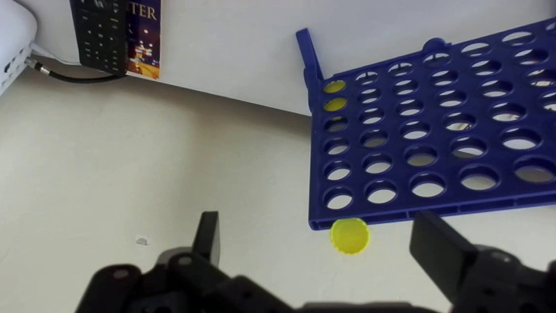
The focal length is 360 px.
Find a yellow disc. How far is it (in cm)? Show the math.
Location: (350, 237)
Endpoints: (330, 236), (369, 236)
Size in the image = 369 - 330 = 39 px
Real size ≈ 3.1 cm
Depth = focal length × real size / size in the image = 360 × 3.1 / 39 = 28.6 cm
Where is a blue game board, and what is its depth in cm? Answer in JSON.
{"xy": [436, 128], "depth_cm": 30.7}
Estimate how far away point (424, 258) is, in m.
0.15
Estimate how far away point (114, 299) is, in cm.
9.5
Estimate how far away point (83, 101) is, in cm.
52.1
